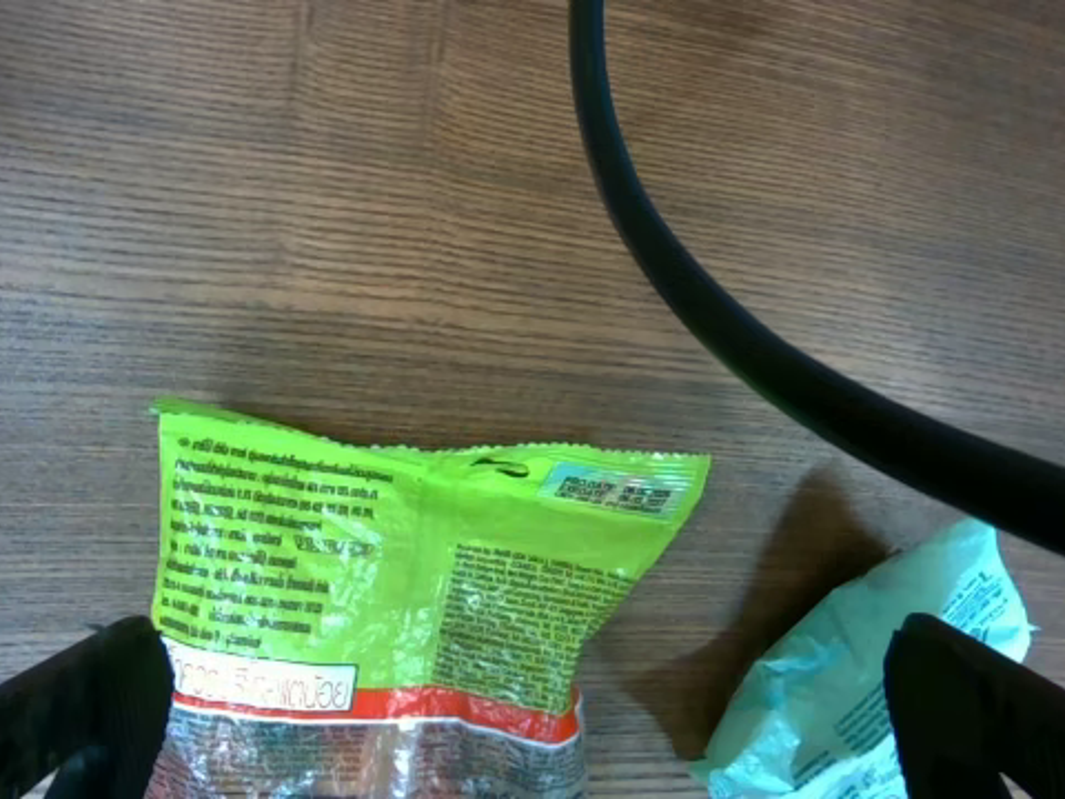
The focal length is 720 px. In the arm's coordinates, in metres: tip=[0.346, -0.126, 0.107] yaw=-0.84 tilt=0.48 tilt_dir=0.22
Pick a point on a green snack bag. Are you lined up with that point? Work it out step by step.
Green snack bag: pixel (393, 580)
Spot straight below the gripper: (439, 519)
Error right in the picture: about -0.012 m
Error up in the picture: about -0.015 m
Picture right, in the arm's axes = (cos(yaw), sin(yaw)) = (cos(-0.84), sin(-0.84)) = (0.667, -0.745)
Picture up, in the arm's axes = (-sin(yaw), cos(yaw)) = (0.745, 0.667)
Move = error right * picture right + error up * picture up = -0.012 * (0.667, -0.745) + (-0.015) * (0.745, 0.667) = (-0.019, -0.001) m
Goal = tip + move = (0.346, -0.126) + (-0.019, -0.001) = (0.327, -0.127) m
Distance to move = sqrt((-0.019)^2 + (-0.001)^2) = 0.019 m
Lined up (within 0.02 m)? 0.019 < 0.02, so yes
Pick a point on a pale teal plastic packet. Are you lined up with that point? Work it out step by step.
Pale teal plastic packet: pixel (804, 742)
Spot straight below the gripper: (439, 519)
Error right in the picture: about 0.109 m
Error up in the picture: about -0.072 m
Picture right, in the arm's axes = (cos(yaw), sin(yaw)) = (cos(-0.84), sin(-0.84)) = (0.667, -0.745)
Picture up, in the arm's axes = (-sin(yaw), cos(yaw)) = (0.745, 0.667)
Move = error right * picture right + error up * picture up = 0.109 * (0.667, -0.745) + (-0.072) * (0.745, 0.667) = (0.019, -0.129) m
Goal = tip + move = (0.346, -0.126) + (0.019, -0.129) = (0.365, -0.255) m
Distance to move = sqrt(0.019^2 + (-0.129)^2) = 0.130 m
Lined up (within 0.02 m)? 0.130 >= 0.02, so no
